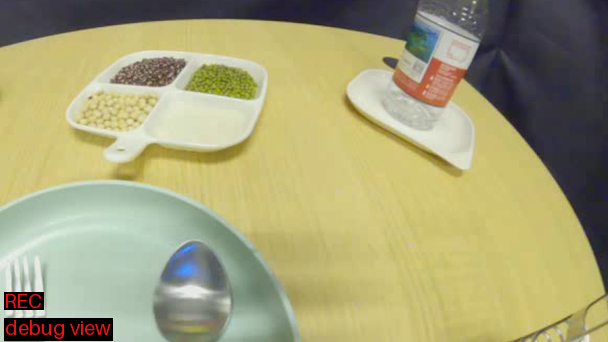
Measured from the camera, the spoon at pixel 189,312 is 130 mm away.
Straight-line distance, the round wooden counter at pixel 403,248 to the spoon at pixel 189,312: 148 mm.
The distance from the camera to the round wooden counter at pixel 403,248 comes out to 217 mm.
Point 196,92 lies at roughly 276 mm from the camera.
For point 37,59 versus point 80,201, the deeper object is point 37,59.
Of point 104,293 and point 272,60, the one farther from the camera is point 272,60.
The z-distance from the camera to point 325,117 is 322 mm.
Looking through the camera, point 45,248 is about 139 mm away.
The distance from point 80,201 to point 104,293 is 62 mm.
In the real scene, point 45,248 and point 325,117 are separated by 265 mm, point to point.
